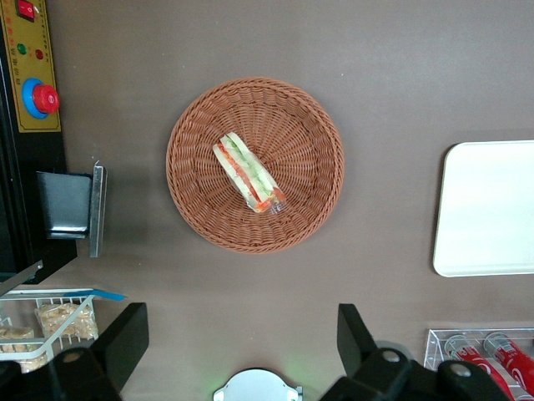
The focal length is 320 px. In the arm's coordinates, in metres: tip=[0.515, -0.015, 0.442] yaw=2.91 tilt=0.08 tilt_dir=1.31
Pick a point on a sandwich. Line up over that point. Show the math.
Sandwich: at (247, 172)
Where the gripper would land: (260, 186)
Offset right in the image ≈ -0.019 m
Offset up in the image ≈ 0.018 m
Image right, in the arm's axes = (cos(yaw), sin(yaw)) = (cos(2.91), sin(2.91)) = (-0.973, 0.230)
Image up, in the arm's axes = (-sin(yaw), cos(yaw)) = (-0.230, -0.973)
Move = offset right × image right + offset up × image up = -0.019 × (-0.973, 0.230) + 0.018 × (-0.230, -0.973) = (0.014, -0.022) m
New position = tip + move = (0.515, -0.015) + (0.014, -0.022) = (0.529, -0.037) m
Distance to move = √(0.014² + (-0.022)²) = 0.026 m
Lined up to begin with (within 0.02 m)? 0.026 ≥ 0.02, so no
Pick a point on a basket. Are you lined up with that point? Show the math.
Basket: at (321, 143)
Where the gripper would land: (260, 186)
Offset right in the image ≈ 0.103 m
Offset up in the image ≈ 0.056 m
Image right, in the arm's axes = (cos(yaw), sin(yaw)) = (cos(2.91), sin(2.91)) = (-0.973, 0.230)
Image up, in the arm's axes = (-sin(yaw), cos(yaw)) = (-0.230, -0.973)
Move = offset right × image right + offset up × image up = 0.103 × (-0.973, 0.230) + 0.056 × (-0.230, -0.973) = (-0.113, -0.031) m
New position = tip + move = (0.515, -0.015) + (-0.113, -0.031) = (0.402, -0.046) m
Distance to move = √((-0.113)² + (-0.031)²) = 0.117 m
Lined up (within 0.02 m)? 0.117 ≥ 0.02, so no
